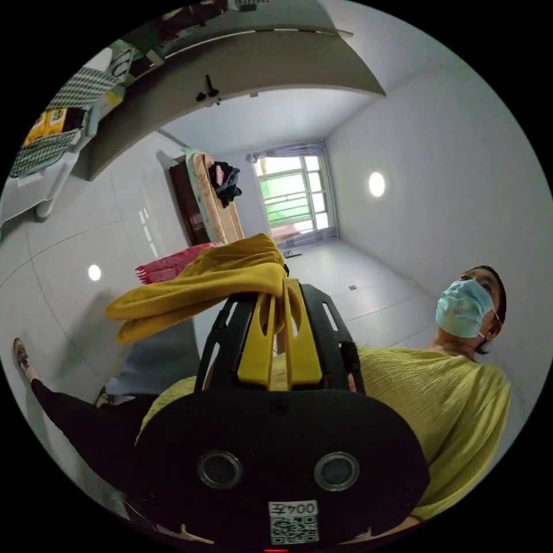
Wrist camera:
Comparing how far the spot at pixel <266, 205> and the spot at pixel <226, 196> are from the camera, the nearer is the spot at pixel <226, 196>.
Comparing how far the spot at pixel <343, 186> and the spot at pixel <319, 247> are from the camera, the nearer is the spot at pixel <343, 186>.
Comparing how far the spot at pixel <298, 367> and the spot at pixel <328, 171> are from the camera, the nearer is the spot at pixel <298, 367>.
